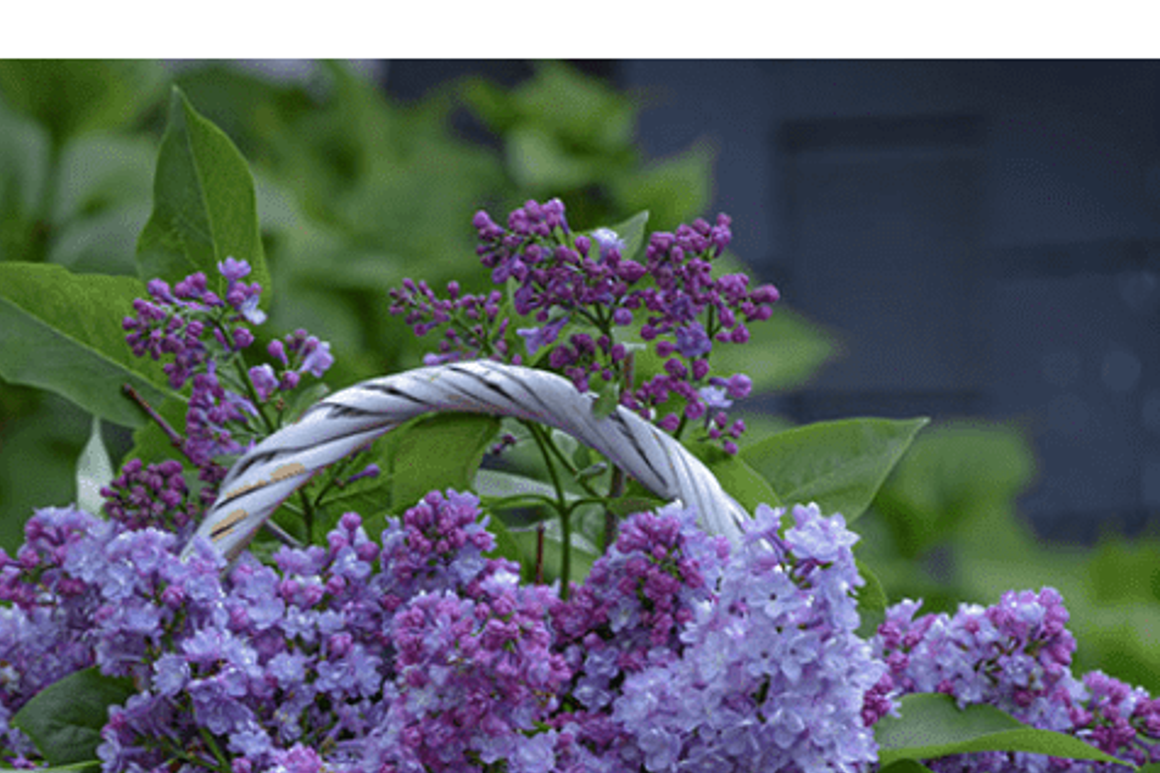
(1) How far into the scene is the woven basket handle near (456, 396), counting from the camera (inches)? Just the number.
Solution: 43.1
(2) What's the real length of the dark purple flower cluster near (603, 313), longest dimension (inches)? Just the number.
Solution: 5.4
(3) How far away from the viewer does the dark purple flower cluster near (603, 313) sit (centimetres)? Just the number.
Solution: 110.7
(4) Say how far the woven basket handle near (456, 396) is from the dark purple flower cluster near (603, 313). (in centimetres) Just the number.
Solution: 6.9
